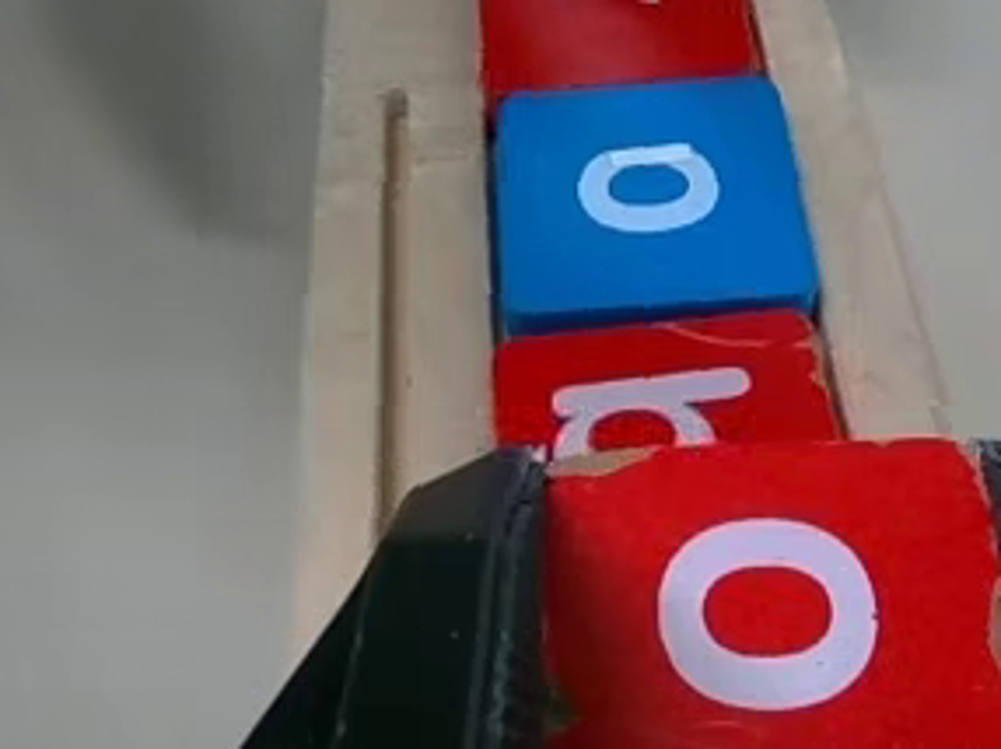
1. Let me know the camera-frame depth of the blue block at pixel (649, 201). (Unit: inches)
5.2 inches
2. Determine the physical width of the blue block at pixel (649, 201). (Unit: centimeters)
2.9 centimeters
